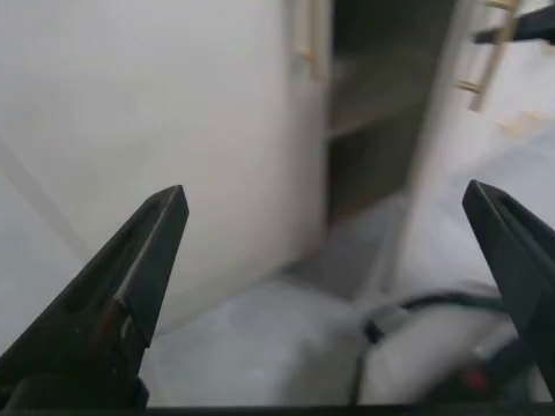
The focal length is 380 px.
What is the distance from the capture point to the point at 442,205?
3.431ft

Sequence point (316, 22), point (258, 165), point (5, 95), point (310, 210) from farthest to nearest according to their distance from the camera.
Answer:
point (310, 210), point (258, 165), point (316, 22), point (5, 95)

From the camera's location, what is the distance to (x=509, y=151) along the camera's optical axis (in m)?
1.073

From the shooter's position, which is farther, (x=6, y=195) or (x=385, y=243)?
(x=385, y=243)

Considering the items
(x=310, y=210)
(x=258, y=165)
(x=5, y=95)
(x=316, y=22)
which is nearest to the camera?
(x=5, y=95)

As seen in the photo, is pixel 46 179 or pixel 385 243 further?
pixel 385 243

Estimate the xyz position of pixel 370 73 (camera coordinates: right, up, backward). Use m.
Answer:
(0.158, 0.227, -0.632)

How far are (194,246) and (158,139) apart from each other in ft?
0.805

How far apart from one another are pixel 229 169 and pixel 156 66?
0.206 m

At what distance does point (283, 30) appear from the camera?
1.695 ft

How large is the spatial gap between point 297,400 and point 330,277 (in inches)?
11.37

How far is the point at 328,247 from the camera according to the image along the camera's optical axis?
0.976m

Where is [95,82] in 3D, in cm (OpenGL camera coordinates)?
(-20.3, 14.0, -43.4)

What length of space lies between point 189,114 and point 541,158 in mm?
1041

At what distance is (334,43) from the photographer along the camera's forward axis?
1.843ft

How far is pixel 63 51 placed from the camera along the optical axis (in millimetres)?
396

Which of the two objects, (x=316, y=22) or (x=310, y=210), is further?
(x=310, y=210)

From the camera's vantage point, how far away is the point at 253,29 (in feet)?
1.617

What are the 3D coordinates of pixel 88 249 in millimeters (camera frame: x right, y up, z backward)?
(-281, -62, -577)

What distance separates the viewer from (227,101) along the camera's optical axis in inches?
21.20

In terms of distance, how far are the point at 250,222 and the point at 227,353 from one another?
0.300m

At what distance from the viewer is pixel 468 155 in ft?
3.198

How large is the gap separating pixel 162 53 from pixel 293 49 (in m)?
0.187
